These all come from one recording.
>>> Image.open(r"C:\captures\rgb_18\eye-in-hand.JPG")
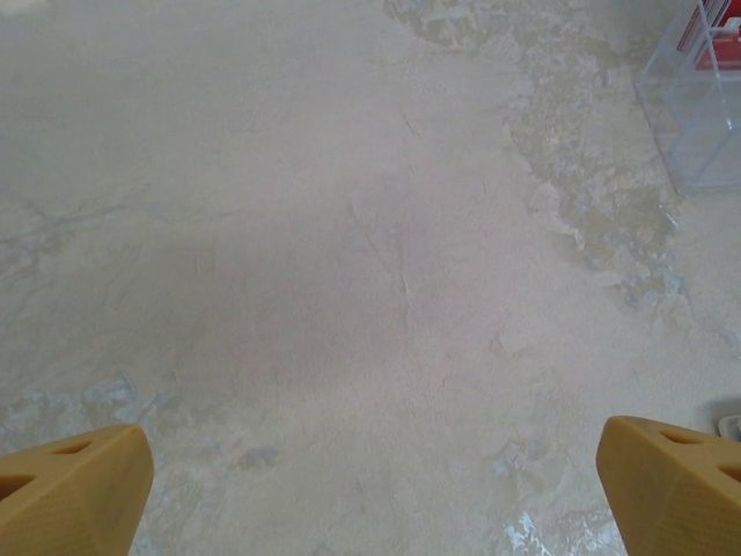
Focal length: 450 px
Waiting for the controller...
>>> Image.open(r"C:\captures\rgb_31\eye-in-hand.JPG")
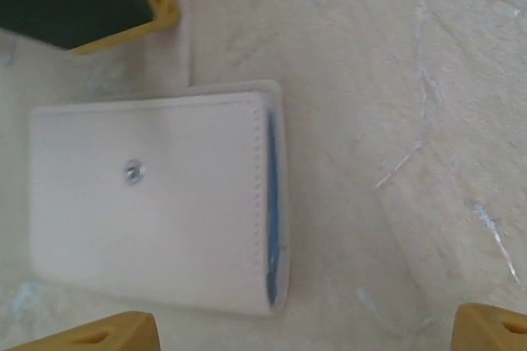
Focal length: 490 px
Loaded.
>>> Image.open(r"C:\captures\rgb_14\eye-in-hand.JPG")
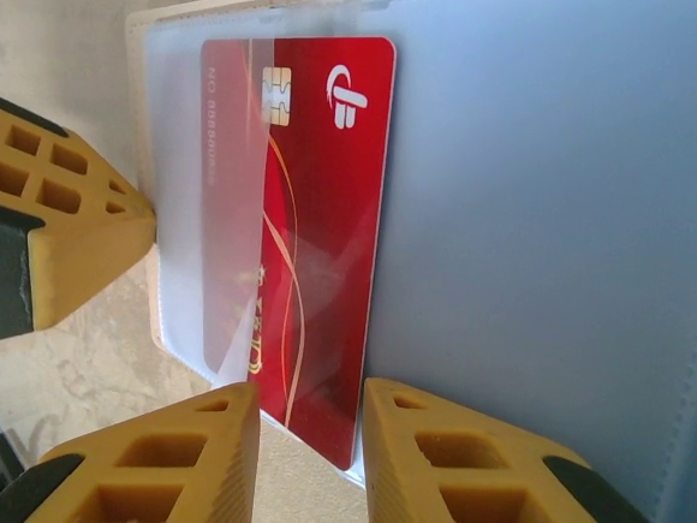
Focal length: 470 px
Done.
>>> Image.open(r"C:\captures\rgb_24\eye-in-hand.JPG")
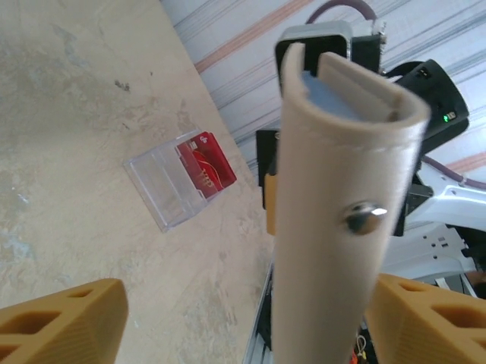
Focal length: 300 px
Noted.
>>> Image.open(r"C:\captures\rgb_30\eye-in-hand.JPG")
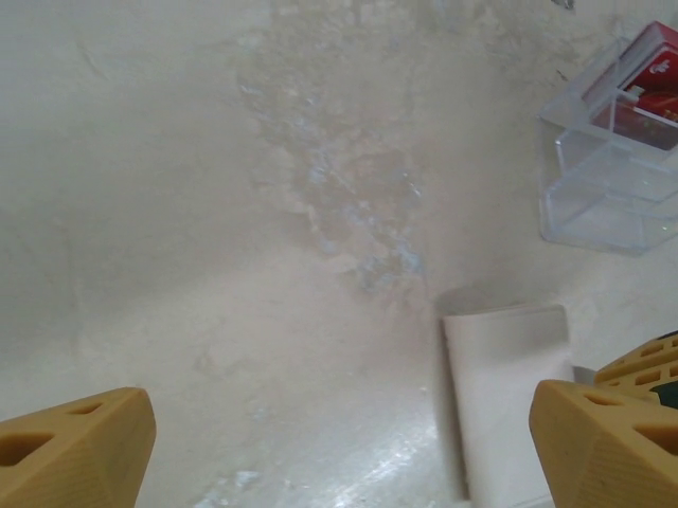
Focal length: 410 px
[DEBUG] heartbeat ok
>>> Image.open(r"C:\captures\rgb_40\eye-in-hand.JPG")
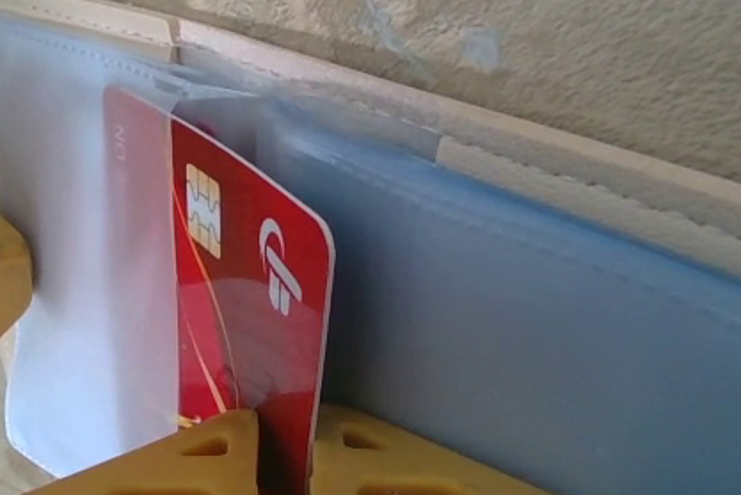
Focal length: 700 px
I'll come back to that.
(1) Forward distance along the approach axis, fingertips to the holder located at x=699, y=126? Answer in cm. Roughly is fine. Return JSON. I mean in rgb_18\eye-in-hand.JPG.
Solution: {"estimate_cm": 27}
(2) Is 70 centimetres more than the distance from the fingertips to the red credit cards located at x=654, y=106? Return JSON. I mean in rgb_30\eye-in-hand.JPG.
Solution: {"estimate": true}
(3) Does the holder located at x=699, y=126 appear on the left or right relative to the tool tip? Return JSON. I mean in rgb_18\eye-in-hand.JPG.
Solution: {"estimate": "right"}
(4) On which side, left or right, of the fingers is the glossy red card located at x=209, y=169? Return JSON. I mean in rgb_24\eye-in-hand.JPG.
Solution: {"estimate": "left"}
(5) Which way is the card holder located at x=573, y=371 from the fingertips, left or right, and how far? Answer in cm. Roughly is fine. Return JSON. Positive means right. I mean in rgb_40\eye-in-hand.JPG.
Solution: {"right_cm": 3}
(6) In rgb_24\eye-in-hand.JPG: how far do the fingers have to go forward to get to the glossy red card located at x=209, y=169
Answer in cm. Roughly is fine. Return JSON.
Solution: {"estimate_cm": 34}
